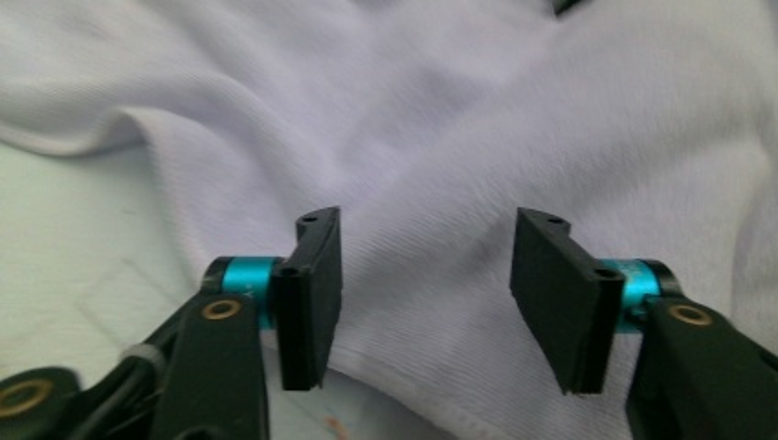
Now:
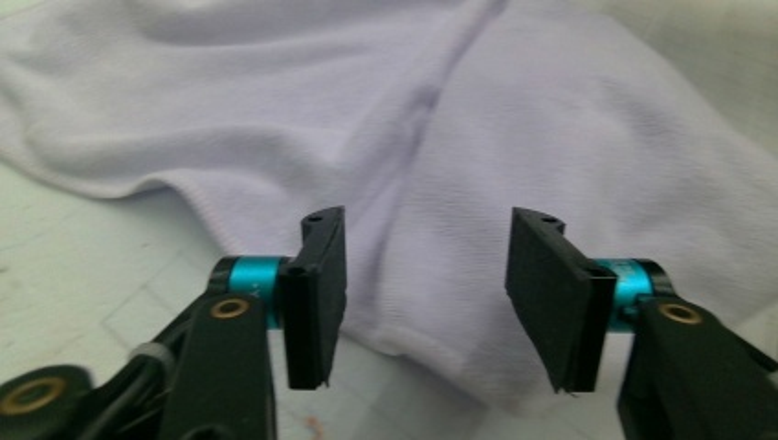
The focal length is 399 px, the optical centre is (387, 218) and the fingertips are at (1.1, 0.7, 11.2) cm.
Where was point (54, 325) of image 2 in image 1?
[19, 306]
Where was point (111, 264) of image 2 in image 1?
[84, 234]
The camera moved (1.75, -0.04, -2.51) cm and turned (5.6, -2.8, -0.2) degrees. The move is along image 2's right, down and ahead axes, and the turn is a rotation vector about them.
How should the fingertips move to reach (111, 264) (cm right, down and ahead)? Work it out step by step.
In image 1: (84, 234)
Lens distortion: small
Without the rotation = (84, 234) rotated by (-5.6, 2.8, 0.2) degrees = (111, 271)
Disparity in y = 271 - 264 = 7 px, too small to triangulate
Estimated depth ≈ 17.3 cm
Right of the camera = (x - centre x) · depth / focal length = (111 - 387) · 17.3 / 399 = -12.0 cm
Down from the camera = (y - centre y) · depth / focal length = (264 - 218) · 17.3 / 399 = 2.0 cm
From the fingertips = (right, down, depth) - fingertips = (-12.0, 2.0, 17.3) - (1.1, 0.7, 11.2) = (-13.1, 1.3, 6.1) cm
Between the fingers? no
